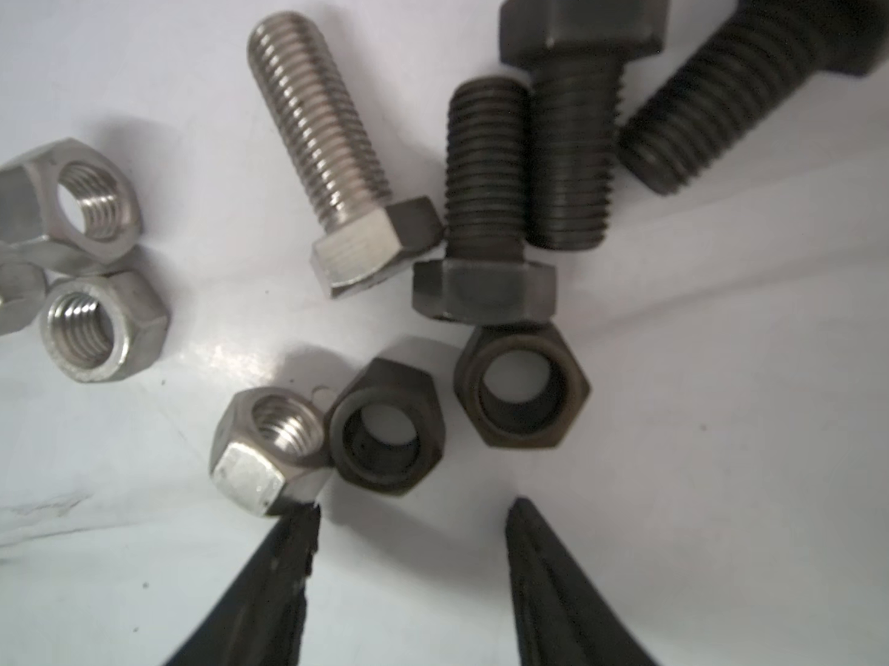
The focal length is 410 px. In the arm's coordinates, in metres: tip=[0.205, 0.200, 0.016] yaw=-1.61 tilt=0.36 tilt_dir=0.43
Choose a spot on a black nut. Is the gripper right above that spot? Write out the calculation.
Black nut: pixel (381, 467)
Where the gripper would land: (406, 502)
Error right in the picture ≈ -0.004 m
Error up in the picture ≈ 0.015 m
Picture right, in the arm's axes = (cos(yaw), sin(yaw)) = (cos(-1.61), sin(-1.61)) = (-0.039, -0.999)
Picture up, in the arm's axes = (-sin(yaw), cos(yaw)) = (0.999, -0.039)
Move = error right × picture right + error up × picture up = -0.004 × (-0.039, -0.999) + 0.015 × (0.999, -0.039) = (0.015, 0.003) m
Target = tip + move = (0.205, 0.200) + (0.015, 0.003) = (0.220, 0.203) m
Distance to move = √(0.015² + 0.003²) = 0.015 m
Lined up (within 0.02 m)? 0.015 < 0.02, so yes
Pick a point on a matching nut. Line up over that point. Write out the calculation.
Matching nut: pixel (102, 318)
Where the gripper would land: (406, 502)
Error right in the picture ≈ -0.073 m
Error up in the picture ≈ 0.042 m
Picture right, in the arm's axes = (cos(yaw), sin(yaw)) = (cos(-1.61), sin(-1.61)) = (-0.039, -0.999)
Picture up, in the arm's axes = (-sin(yaw), cos(yaw)) = (0.999, -0.039)
Move = error right × picture right + error up × picture up = -0.073 × (-0.039, -0.999) + 0.042 × (0.999, -0.039) = (0.045, 0.071) m
Target = tip + move = (0.205, 0.200) + (0.045, 0.071) = (0.250, 0.271) m
Distance to move = √(0.045² + 0.071²) = 0.084 m
Lined up before the move (within 0.02 m)? 0.084 ≥ 0.02, so no
